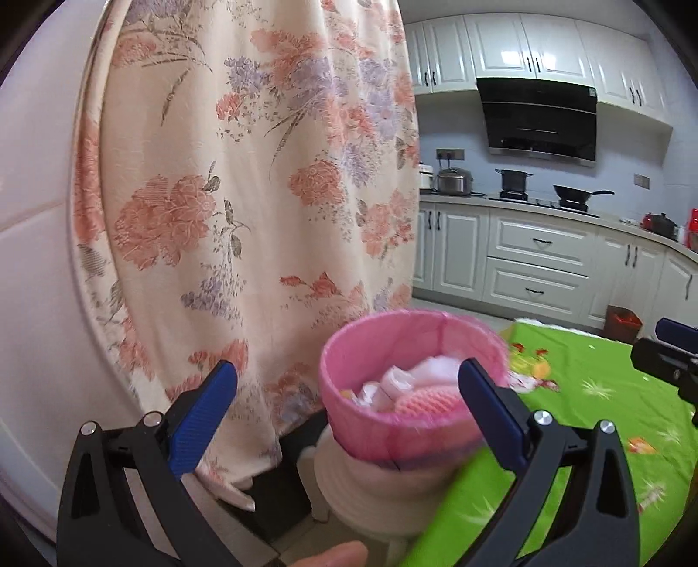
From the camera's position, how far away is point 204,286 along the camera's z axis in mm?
257

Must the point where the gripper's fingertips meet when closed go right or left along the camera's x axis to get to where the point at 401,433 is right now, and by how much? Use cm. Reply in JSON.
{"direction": "right", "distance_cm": 4.9}

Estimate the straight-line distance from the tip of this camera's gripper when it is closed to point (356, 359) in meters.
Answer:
0.290

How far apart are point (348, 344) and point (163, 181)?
32.2 centimetres

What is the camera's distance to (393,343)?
0.435 meters

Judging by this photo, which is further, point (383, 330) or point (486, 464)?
point (383, 330)

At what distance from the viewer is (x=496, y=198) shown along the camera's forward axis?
1498 mm

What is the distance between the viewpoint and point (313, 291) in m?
0.419

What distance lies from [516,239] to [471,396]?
1.703m

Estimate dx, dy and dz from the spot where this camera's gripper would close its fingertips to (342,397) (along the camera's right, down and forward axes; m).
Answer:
(-0.004, 0.076, 0.122)

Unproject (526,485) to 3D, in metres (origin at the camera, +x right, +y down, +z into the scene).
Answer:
(0.043, 0.047, 0.040)

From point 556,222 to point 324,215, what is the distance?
156.6 centimetres

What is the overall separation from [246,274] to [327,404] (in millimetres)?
195

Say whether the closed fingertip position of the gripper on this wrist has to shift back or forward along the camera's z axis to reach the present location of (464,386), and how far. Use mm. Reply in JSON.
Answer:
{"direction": "back", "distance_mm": 28}

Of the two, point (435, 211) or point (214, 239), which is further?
point (435, 211)

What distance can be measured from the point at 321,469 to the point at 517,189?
1.914 meters

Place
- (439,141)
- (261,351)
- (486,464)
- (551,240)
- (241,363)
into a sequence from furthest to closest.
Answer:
(439,141) → (551,240) → (261,351) → (241,363) → (486,464)

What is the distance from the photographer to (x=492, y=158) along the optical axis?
5.790 feet

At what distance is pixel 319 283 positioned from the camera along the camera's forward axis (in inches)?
16.39

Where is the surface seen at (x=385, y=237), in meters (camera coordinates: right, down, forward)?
(0.083, -0.108, 0.571)

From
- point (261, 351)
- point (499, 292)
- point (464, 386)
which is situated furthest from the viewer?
point (499, 292)

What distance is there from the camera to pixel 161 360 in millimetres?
238

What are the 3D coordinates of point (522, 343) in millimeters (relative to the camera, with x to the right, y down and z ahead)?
(327, 105, 418)

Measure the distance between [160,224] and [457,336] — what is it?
0.417 m

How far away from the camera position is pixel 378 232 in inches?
21.35

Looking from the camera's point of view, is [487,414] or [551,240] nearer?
[487,414]

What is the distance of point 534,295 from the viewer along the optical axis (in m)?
1.439
